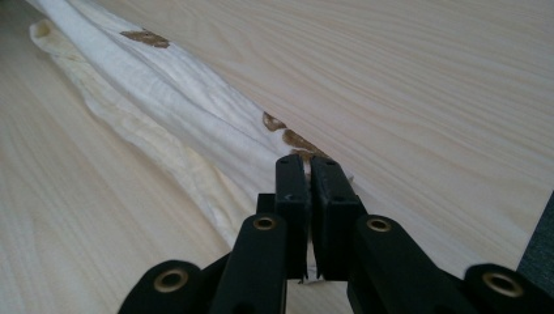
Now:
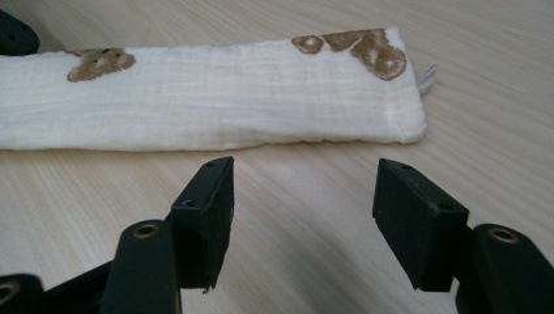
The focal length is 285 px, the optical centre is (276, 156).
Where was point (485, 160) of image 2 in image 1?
[429, 75]
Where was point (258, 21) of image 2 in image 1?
out of view
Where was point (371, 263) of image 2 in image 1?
[346, 135]
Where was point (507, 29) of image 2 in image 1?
out of view
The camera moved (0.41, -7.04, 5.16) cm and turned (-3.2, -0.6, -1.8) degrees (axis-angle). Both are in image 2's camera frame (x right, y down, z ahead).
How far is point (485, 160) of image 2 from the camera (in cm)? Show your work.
Match in image 1: (429, 75)
Lens distortion: small
Corrected for the turn = (429, 75) rotated by (3.2, 0.6, 1.8) degrees = (438, 62)
Disparity in y = 62 - 160 = -98 px
Pixels from centre = 62 - 156 = -94 px
Depth = (focal length × move down - pixels from centre × move ahead) / disparity = (285 × (-7.04) - (-94) × 5.16) / (-98) = (-2006.4 - (-485.04)) / (-98) = -1521.36 / (-98) = 15.5 cm
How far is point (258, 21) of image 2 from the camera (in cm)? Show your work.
Match in image 1: out of view, so can't triangulate
Estimated depth ≈ 22.4 cm
